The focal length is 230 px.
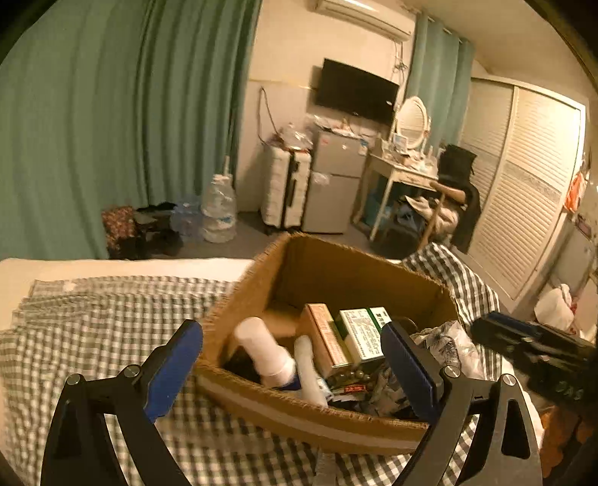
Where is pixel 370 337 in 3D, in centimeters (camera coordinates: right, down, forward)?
(9.0, 11.6, 26.8)

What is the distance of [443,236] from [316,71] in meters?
1.61

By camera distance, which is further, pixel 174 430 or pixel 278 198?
pixel 278 198

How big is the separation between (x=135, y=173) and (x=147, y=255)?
869mm

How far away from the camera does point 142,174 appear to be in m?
1.62

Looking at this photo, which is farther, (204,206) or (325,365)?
(204,206)

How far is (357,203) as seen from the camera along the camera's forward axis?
2176 mm

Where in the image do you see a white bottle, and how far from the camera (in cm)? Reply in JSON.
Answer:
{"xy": [264, 351], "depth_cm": 23.1}

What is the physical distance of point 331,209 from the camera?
71.53 inches

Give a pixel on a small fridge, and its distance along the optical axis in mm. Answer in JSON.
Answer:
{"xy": [334, 188], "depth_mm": 1727}

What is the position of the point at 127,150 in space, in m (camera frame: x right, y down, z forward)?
(-1.372, -0.781, 1.417)

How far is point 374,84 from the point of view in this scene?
162.5cm

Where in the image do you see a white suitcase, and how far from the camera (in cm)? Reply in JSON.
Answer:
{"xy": [285, 191], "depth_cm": 163.8}

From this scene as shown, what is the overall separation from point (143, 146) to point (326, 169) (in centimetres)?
152.9

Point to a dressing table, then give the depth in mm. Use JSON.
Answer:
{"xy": [403, 169], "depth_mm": 1669}

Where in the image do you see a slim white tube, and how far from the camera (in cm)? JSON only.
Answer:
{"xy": [310, 370], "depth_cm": 24.1}

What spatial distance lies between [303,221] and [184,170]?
1.12 m

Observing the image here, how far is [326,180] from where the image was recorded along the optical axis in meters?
1.67

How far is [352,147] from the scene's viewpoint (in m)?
1.60

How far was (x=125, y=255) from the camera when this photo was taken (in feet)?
3.85

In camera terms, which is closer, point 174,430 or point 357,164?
point 174,430

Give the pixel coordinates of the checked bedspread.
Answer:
(91,321)

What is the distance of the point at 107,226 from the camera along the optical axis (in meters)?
1.20
